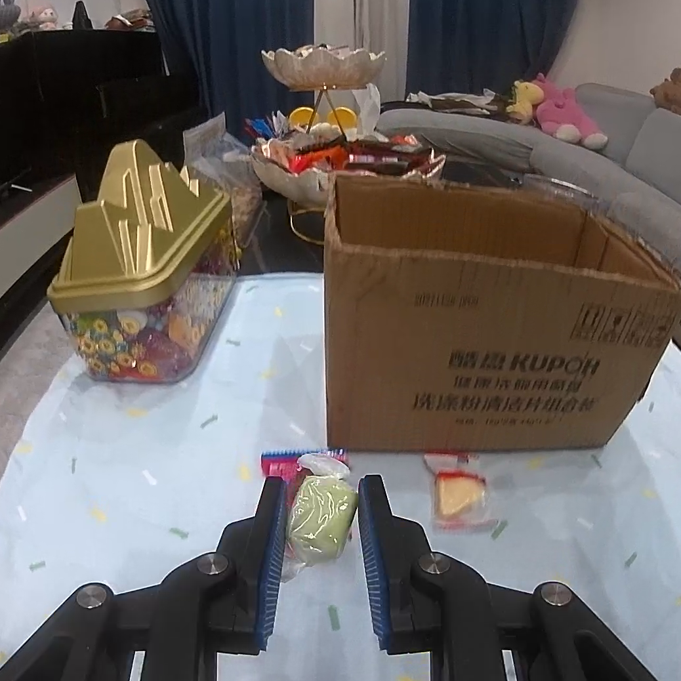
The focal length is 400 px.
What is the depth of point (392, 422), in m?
0.26
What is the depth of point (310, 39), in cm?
176.1
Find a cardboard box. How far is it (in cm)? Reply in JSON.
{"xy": [489, 317], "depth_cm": 19.4}
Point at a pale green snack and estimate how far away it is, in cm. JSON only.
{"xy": [325, 503], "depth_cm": 11.5}
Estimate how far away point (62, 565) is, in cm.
21.2
